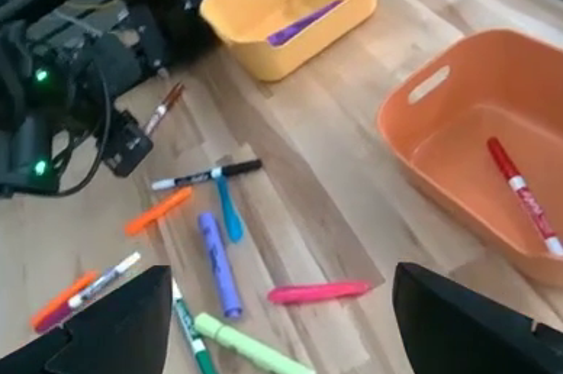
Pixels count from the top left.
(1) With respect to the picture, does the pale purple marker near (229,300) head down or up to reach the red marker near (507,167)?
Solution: up
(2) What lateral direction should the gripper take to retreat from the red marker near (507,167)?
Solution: left
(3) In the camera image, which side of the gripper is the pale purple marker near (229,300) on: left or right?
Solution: left
